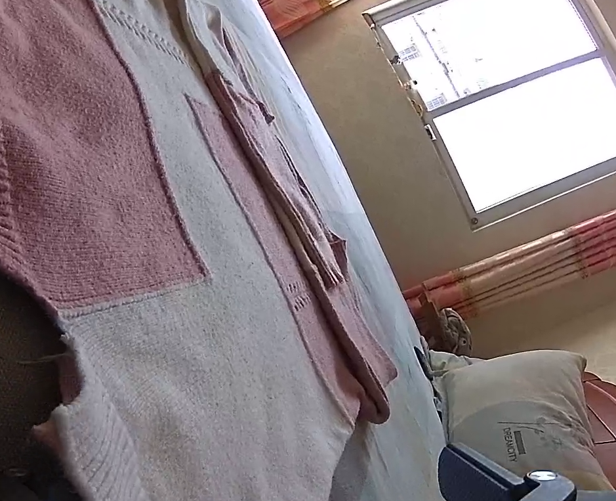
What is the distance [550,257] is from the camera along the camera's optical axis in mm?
2422

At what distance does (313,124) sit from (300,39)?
1814 mm

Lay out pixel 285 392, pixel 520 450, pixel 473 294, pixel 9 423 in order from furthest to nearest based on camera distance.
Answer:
pixel 473 294 → pixel 520 450 → pixel 285 392 → pixel 9 423

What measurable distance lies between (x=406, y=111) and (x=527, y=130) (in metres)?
0.732

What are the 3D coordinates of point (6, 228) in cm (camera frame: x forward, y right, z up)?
(12.7, -9.0, 1.0)

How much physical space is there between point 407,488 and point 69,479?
0.475 meters

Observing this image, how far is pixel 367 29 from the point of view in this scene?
2641 mm

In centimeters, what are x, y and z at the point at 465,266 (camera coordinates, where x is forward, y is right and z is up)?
(257.9, 85.9, -6.8)

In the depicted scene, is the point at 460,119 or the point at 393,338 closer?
the point at 393,338

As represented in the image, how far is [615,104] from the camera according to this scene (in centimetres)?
249.2

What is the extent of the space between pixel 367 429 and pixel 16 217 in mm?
367

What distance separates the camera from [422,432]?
72.6 centimetres

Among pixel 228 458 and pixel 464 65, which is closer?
pixel 228 458

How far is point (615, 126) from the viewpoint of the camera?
2.501 metres

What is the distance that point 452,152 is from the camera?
2.719 metres

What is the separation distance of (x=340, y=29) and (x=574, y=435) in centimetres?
248.3

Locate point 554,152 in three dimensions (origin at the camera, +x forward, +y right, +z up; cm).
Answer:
(259.7, 144.9, 62.4)

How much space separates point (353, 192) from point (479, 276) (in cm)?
139.9

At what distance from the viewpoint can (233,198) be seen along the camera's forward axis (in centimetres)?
34.5

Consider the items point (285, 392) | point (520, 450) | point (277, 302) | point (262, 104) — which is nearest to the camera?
point (285, 392)

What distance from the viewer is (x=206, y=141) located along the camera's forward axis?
1.149 ft

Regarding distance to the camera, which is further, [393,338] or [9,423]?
[393,338]

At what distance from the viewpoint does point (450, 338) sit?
1.965m
